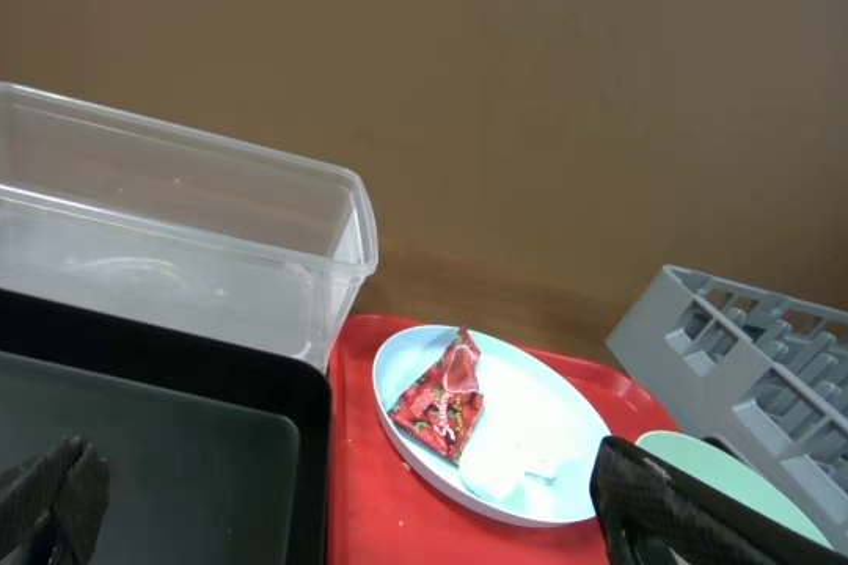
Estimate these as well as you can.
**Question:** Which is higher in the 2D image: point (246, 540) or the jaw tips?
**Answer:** The jaw tips.

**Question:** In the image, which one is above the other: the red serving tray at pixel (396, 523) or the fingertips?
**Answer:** The fingertips.

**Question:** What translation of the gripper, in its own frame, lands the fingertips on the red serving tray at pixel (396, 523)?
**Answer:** 26 mm to the right, 172 mm down, 124 mm forward.

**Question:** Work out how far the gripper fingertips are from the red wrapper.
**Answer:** About 278 mm.

